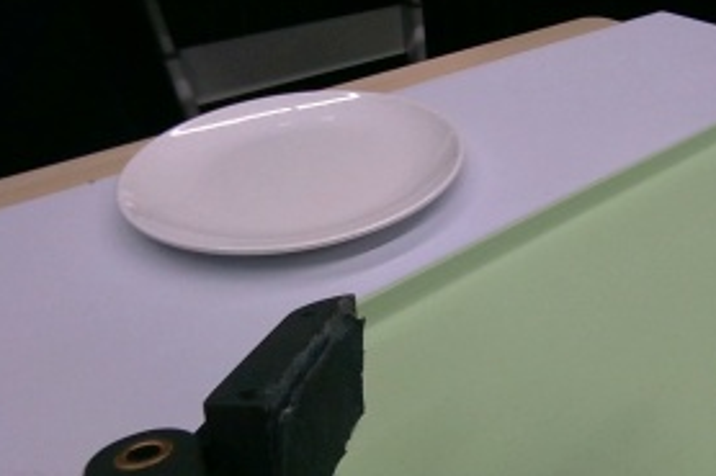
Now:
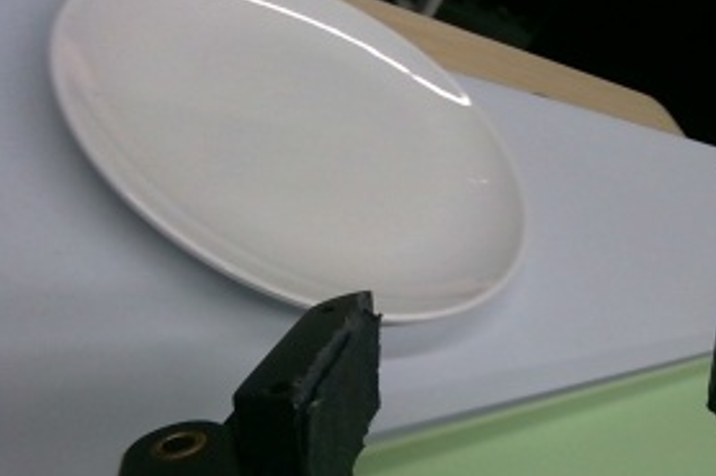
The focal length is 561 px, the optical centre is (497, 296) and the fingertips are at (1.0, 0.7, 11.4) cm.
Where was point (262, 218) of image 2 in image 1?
[276, 227]
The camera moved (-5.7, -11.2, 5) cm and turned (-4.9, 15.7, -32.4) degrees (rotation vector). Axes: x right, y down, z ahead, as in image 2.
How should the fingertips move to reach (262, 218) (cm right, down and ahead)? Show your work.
Same point in image 1: (276, 227)
Lens distortion: small
With the camera's turn undone = (276, 227) rotated by (4.9, -15.7, 32.4) degrees = (177, -9)
Shift in y = -9 - 218 = -227 px
Pixels from centre = -9 - 296 = -305 px
Depth = (focal length * move down - pixels from centre * move ahead) / shift = (561 * (-11.2) - (-305) * 5) / (-227) = (-6283.2 - (-1525)) / (-227) = -4758.2 / (-227) = 21.0 cm
Right of the camera = (x - centre x) * depth / focal length = (262 - 497) * 21.0 / 561 = -8.8 cm
Down from the camera = (y - centre y) * depth / focal length = (218 - 296) * 21.0 / 561 = -2.9 cm
From the fingertips = (right, down, depth) - fingertips = (-8.8, -2.9, 21.0) - (1.0, 0.7, 11.4) = (-9.8, -3.6, 9.6) cm
Between the fingers? no
